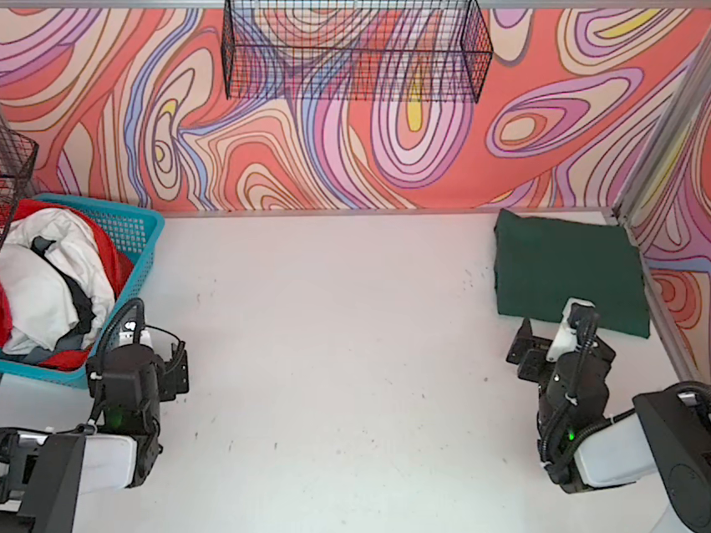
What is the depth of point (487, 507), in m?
0.868
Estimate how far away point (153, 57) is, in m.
1.031
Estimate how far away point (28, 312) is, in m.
0.935
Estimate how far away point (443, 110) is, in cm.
112.9
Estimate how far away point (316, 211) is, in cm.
129.0
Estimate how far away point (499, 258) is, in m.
1.154
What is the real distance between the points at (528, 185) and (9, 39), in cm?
99.0
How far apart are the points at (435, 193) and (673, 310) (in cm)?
49.6
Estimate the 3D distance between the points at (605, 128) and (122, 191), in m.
0.948
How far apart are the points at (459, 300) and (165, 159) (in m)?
0.620
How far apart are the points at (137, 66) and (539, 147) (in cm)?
75.6
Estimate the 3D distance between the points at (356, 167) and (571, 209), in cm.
47.9
